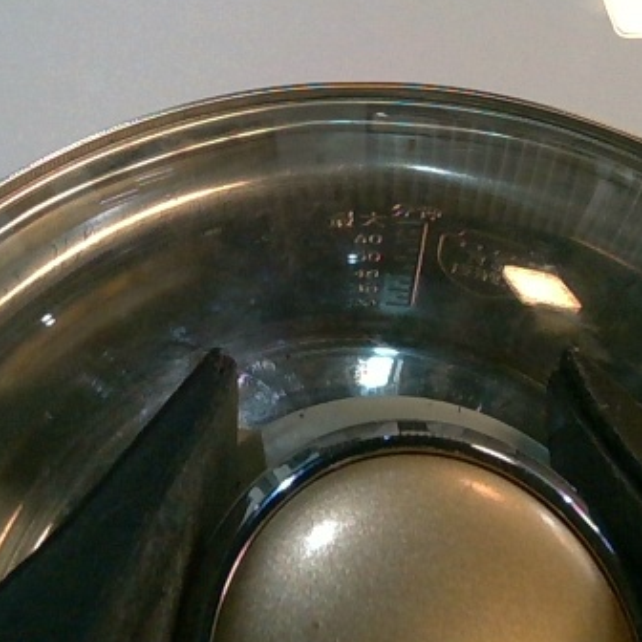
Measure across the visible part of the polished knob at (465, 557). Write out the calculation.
Physical size: about 3.5 cm
Edges: (241, 557), (593, 557)
Apparent size = 593 - 241 = 352 px
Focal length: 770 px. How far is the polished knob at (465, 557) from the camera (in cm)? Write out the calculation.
Depth = focal length * physical size / apparent size = 770 * 3.5 / 352 = 7.7 cm
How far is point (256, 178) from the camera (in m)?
0.18
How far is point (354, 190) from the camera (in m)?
0.18
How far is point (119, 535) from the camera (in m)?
0.07
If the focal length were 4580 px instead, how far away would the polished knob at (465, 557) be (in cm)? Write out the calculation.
Depth = focal length * physical size / apparent size = 4580 * 3.5 / 352 = 45.5 cm
